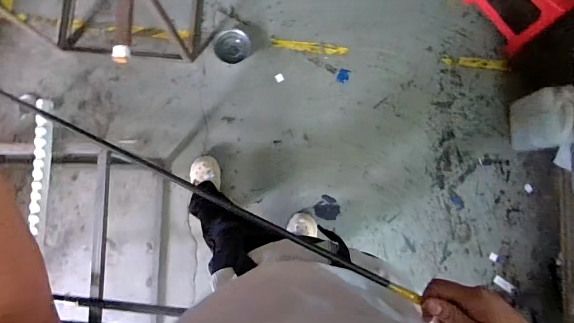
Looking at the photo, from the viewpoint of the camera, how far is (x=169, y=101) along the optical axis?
54.02 inches

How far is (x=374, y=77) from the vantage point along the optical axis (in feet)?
4.49

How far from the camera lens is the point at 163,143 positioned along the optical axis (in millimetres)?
1349

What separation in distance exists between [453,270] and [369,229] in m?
0.33

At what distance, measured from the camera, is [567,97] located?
1.09m

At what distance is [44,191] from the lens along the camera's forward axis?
0.85 meters

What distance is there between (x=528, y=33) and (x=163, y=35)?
133.9 cm

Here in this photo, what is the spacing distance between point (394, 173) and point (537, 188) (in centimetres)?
48.7

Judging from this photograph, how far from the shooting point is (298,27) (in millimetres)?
1421

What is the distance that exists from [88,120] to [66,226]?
409 mm

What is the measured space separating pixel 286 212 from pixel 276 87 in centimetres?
48.3

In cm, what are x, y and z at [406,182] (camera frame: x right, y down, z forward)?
(45.7, 8.0, 134.5)

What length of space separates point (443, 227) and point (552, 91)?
575mm

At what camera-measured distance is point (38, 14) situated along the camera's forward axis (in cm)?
135.9

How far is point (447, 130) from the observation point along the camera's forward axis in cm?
132.7

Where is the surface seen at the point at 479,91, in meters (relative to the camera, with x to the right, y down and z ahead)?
(0.733, -0.267, 1.332)

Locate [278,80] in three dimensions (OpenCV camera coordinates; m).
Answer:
(-0.032, -0.316, 1.351)

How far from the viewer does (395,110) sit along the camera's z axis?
1.35 metres
